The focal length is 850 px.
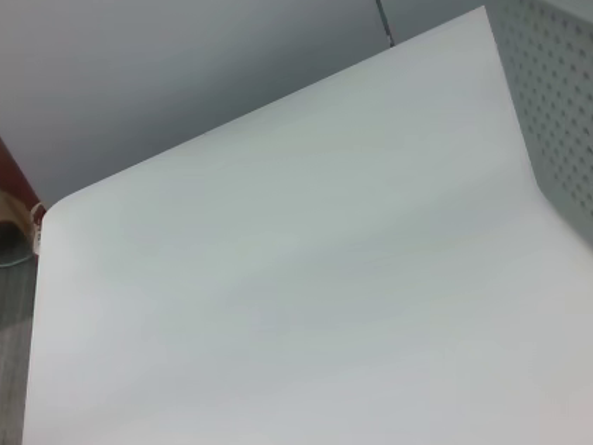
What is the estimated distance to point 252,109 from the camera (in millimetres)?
833

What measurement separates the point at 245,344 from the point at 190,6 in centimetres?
39.7

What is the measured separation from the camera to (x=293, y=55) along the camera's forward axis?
80.6cm

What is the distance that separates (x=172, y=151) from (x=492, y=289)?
0.372 metres

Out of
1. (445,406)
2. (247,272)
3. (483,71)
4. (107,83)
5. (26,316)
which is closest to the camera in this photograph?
(445,406)

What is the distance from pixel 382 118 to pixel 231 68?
21.3 cm

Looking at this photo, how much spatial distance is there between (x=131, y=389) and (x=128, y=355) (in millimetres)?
32

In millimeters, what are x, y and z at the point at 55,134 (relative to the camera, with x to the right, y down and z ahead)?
(-237, -87, 829)

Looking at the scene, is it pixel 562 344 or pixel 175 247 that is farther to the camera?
pixel 175 247

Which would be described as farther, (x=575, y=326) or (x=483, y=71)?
(x=483, y=71)

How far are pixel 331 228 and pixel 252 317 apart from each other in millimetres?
85

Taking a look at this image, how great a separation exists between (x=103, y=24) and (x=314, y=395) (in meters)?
0.472

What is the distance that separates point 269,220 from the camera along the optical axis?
0.590m

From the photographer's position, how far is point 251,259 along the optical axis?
557 millimetres

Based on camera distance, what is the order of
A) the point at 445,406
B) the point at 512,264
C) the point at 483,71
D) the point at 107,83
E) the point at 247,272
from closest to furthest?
1. the point at 445,406
2. the point at 512,264
3. the point at 247,272
4. the point at 483,71
5. the point at 107,83

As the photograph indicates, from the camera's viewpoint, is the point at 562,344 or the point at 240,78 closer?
the point at 562,344

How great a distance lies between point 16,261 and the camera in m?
2.254

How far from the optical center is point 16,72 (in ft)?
2.607

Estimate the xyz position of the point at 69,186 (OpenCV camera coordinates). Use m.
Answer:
(-0.230, -0.037, 0.859)

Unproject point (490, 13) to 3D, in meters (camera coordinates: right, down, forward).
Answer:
(0.097, -0.105, 0.433)

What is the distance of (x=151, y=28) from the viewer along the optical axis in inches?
30.75

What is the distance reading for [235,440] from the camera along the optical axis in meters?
0.430

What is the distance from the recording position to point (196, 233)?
612 mm
